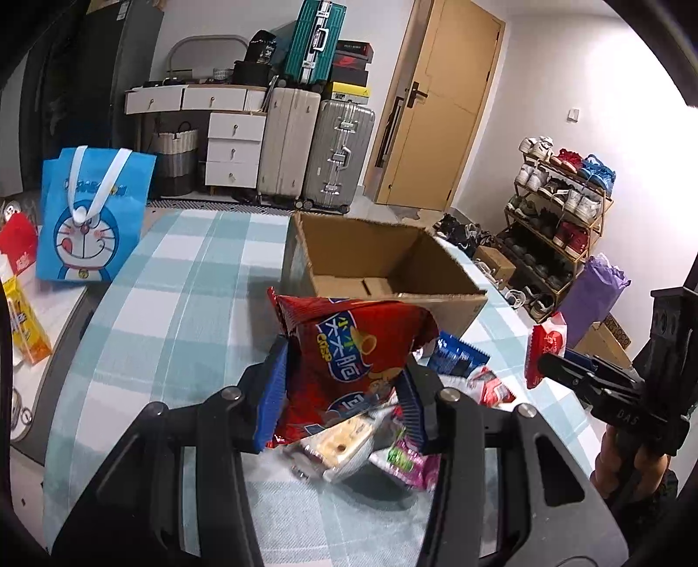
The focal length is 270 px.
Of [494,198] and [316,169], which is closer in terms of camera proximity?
[316,169]

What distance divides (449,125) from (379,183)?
1.133 metres

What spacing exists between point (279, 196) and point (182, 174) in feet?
2.923

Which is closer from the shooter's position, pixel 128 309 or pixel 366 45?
pixel 128 309

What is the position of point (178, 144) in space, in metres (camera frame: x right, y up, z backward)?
(-1.303, 1.035, -1.681)

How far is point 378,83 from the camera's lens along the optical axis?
2.199m

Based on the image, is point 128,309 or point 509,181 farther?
point 509,181

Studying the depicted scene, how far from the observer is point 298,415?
107 millimetres

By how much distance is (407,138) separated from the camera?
257.7cm

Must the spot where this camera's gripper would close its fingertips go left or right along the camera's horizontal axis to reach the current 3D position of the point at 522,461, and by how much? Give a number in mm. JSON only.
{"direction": "right", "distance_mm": 47}

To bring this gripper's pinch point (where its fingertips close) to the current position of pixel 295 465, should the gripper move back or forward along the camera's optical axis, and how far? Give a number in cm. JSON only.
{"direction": "forward", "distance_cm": 9.6}

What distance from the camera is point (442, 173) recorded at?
2.982 m

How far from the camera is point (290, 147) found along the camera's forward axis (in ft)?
6.492

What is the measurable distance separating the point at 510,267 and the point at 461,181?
176.9cm

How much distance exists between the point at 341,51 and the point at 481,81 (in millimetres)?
1889

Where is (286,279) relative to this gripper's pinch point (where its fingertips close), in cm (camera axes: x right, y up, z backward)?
(-8.6, 2.6, -28.7)

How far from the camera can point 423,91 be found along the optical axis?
7.459 ft

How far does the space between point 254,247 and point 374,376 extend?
19.80 inches

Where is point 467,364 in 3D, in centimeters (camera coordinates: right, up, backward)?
(16.6, -11.9, -31.1)

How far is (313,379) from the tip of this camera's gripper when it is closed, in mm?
32

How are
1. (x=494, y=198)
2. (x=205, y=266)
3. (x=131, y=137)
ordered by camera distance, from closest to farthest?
(x=205, y=266), (x=131, y=137), (x=494, y=198)

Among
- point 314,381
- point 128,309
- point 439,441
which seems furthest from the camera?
point 128,309

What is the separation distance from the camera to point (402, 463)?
20.4 cm

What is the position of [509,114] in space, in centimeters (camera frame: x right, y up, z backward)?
(201.3, 191.4, -232.3)

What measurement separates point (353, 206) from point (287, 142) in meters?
0.897

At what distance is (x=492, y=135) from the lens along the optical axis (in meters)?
2.658

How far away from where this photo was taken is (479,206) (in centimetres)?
295.8
